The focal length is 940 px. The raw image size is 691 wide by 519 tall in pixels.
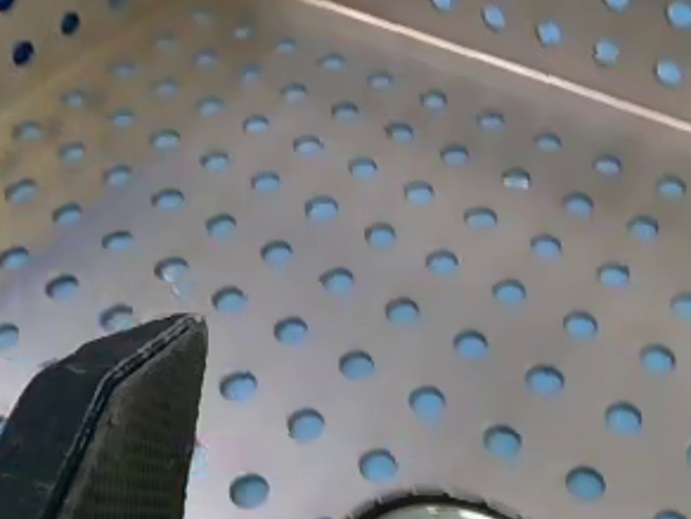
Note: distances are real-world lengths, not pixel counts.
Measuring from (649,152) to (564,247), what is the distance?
3.7 cm

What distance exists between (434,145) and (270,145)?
0.04 m

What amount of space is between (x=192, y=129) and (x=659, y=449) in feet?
0.41

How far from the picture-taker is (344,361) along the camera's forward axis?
0.559ft

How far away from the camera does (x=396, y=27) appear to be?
244 mm

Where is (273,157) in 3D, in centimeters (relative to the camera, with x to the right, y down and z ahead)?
(-1.6, -2.3, 21.1)

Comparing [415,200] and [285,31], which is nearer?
[415,200]

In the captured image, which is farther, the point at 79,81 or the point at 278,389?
the point at 79,81

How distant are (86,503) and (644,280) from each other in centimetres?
13.5

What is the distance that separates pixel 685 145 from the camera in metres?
0.21

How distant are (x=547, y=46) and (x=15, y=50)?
128 millimetres

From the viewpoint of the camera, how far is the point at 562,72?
0.22 metres

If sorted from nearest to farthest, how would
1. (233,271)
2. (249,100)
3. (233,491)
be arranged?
(233,491) < (233,271) < (249,100)

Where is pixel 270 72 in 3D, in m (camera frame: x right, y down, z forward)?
(-0.018, -0.046, 0.233)

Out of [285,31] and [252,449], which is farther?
[285,31]

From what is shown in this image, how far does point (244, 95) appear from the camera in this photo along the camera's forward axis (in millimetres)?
227

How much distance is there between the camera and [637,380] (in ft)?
0.53

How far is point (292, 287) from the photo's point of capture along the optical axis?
0.601 feet

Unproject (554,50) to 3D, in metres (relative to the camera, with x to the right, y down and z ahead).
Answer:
(0.050, -0.050, 0.221)

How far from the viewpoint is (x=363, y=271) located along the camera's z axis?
0.607 feet

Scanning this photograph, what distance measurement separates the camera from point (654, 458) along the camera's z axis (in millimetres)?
152

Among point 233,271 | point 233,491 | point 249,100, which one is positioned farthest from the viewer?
point 249,100

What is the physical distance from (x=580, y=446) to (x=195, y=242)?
0.286 feet
